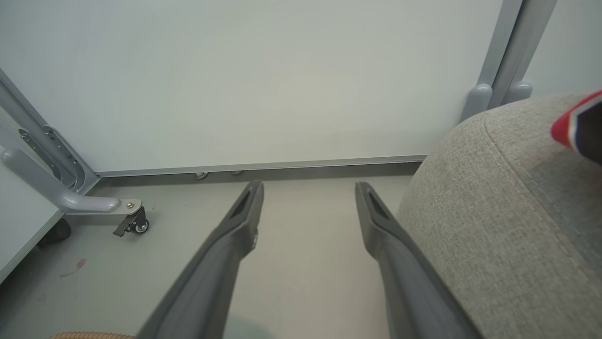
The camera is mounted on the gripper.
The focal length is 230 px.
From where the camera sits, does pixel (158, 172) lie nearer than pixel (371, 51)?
No.
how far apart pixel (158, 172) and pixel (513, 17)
About 31.4in, straight-line.
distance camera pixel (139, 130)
That's 20.5in.
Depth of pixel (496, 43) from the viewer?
14.0in or so.
